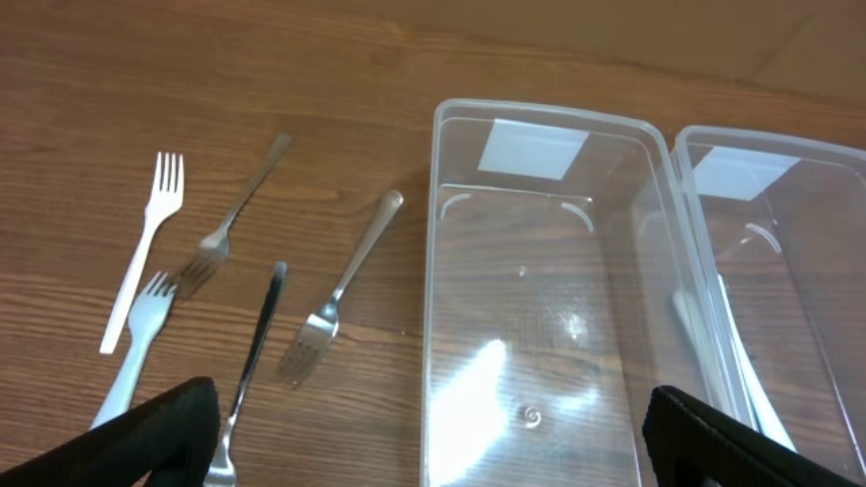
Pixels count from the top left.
Ignoring sideways offset, the white plastic fork at (x=167, y=194) is ahead of the fingertips along the approach axis by 28.9 cm.
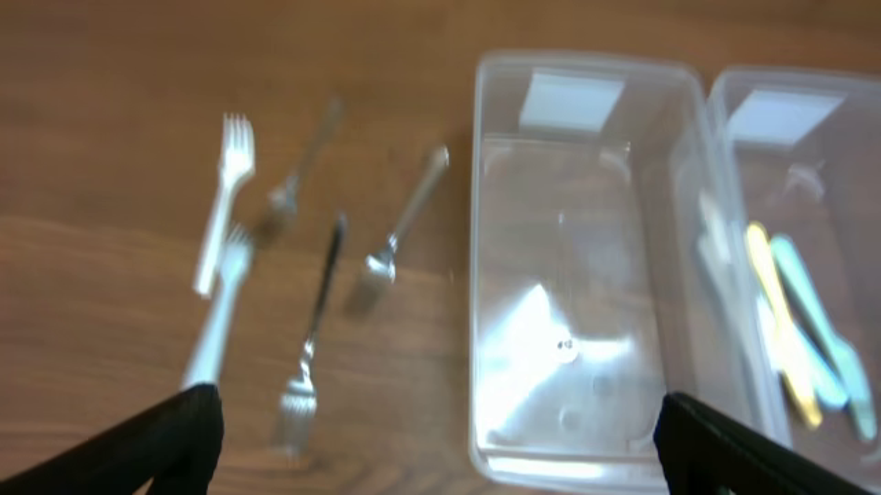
Ignoring sideways offset, the yellow knife at (x=793, y=356) is ahead of the fingertips along the approach axis by 22.0 cm.
